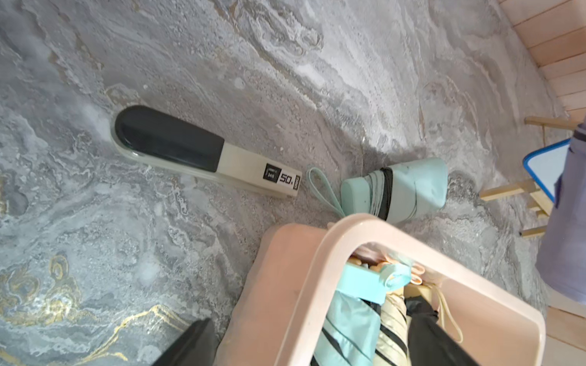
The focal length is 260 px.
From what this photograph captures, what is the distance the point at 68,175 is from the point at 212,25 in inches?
6.30

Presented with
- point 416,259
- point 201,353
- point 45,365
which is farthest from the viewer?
point 45,365

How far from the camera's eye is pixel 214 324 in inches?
9.70

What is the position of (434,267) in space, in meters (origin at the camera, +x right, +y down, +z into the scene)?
(0.092, 0.052, 0.163)

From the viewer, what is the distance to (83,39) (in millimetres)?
201

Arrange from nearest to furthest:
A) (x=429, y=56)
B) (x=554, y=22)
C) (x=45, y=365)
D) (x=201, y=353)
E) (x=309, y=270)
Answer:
(x=201, y=353)
(x=309, y=270)
(x=45, y=365)
(x=429, y=56)
(x=554, y=22)

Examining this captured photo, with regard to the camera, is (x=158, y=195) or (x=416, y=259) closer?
(x=416, y=259)

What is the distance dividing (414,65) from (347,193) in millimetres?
205

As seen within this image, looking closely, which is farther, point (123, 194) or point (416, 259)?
point (123, 194)

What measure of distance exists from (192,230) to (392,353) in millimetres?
205

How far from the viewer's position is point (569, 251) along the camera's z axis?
0.518 ft

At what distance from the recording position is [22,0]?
0.19 metres

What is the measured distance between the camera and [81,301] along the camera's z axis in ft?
0.67

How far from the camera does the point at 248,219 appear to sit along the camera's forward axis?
0.26 meters

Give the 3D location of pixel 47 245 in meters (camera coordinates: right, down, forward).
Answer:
(-0.172, 0.041, 0.196)

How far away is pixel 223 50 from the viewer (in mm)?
242

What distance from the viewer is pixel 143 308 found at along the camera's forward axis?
0.727 feet

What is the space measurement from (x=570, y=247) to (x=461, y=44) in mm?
354

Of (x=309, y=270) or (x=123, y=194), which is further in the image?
(x=123, y=194)

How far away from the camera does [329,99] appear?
292 mm

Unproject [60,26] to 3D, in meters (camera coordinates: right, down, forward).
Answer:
(-0.163, -0.104, 0.195)

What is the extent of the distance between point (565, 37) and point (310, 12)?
22.22 inches

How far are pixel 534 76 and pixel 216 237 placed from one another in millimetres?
685
